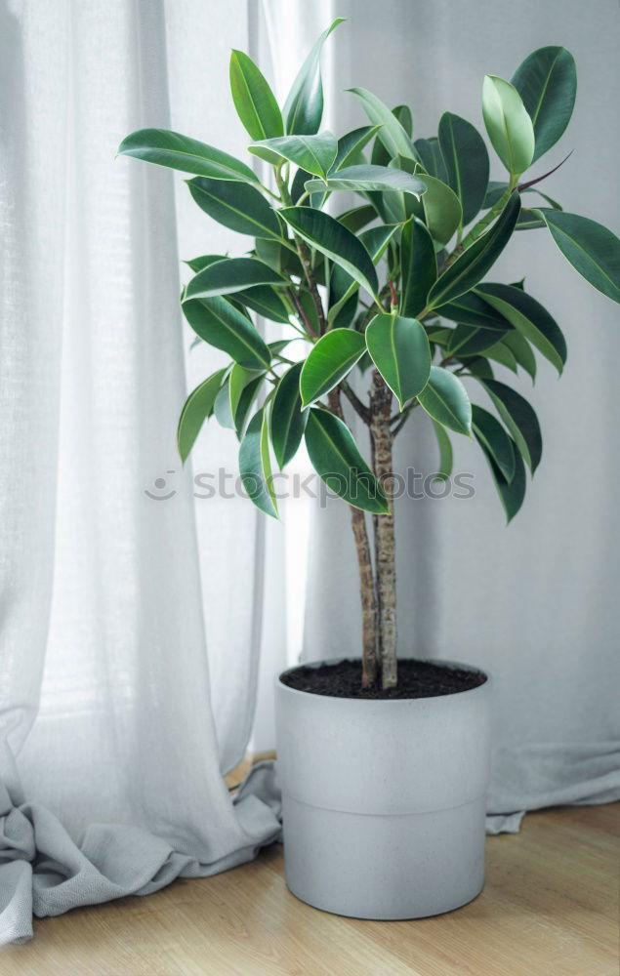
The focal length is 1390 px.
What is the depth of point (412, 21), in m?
2.145
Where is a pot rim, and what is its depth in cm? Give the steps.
Position in the image: (384, 700)
Endpoints: (274, 682), (491, 684)
Apparent size = √((491 − 274)² + (684 − 682)²) = 217 px
Real size ≈ 27.3 cm
Depth = focal length × real size ÷ apparent size = 1390 × 27.3 ÷ 217 = 174.9 cm
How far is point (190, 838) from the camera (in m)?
1.925
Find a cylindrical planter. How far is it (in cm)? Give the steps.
Position in the image: (385, 799)
Endpoints: (334, 663), (392, 918)
Apparent size = √((392 − 334)² + (918 − 663)²) = 262 px
Real size ≈ 32.8 cm
Depth = focal length × real size ÷ apparent size = 1390 × 32.8 ÷ 262 = 174.0 cm
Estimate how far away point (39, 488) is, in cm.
187.8
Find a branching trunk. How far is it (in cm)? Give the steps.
Position in the image: (386, 532)
Endpoints: (377, 374), (389, 687)
Apparent size = √((389 − 377)² + (687 − 374)²) = 313 px
Real size ≈ 41.0 cm
Depth = focal length × real size ÷ apparent size = 1390 × 41.0 ÷ 313 = 182.1 cm
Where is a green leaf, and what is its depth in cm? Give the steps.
Position in the image: (185, 155)
Endpoints: (124, 139), (256, 175)
Apparent size = √((256 − 124)² + (175 − 139)²) = 137 px
Real size ≈ 15.7 cm
Depth = focal length × real size ÷ apparent size = 1390 × 15.7 ÷ 137 = 159.3 cm
